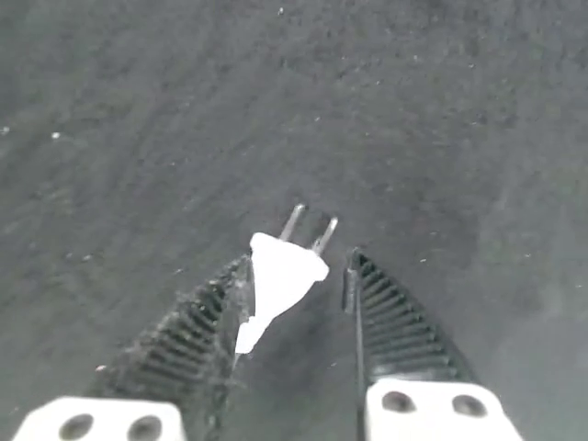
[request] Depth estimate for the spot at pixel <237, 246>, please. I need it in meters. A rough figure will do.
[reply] 0.13 m.
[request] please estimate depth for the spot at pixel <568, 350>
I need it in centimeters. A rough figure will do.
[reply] 19 cm.
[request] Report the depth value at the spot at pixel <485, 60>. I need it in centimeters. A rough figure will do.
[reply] 14 cm.
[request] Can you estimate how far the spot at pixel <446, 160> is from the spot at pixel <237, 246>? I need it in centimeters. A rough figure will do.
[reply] 8 cm.
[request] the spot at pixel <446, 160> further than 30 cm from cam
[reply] No.
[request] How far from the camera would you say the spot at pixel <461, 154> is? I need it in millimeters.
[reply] 145 mm.
